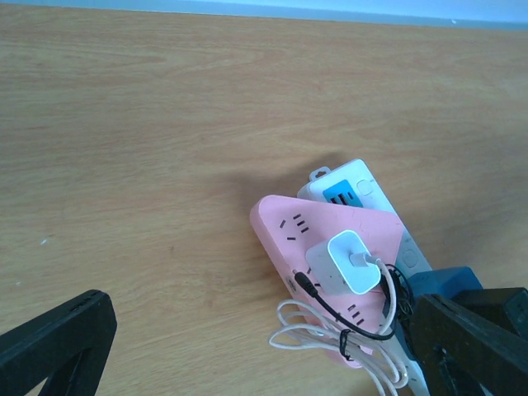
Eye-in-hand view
What is the depth gap between the gripper fingertips and the white charger, along the approach direction only? Round it.
4 in
Right or left: which way to slide the gripper toward the white charger?
Right
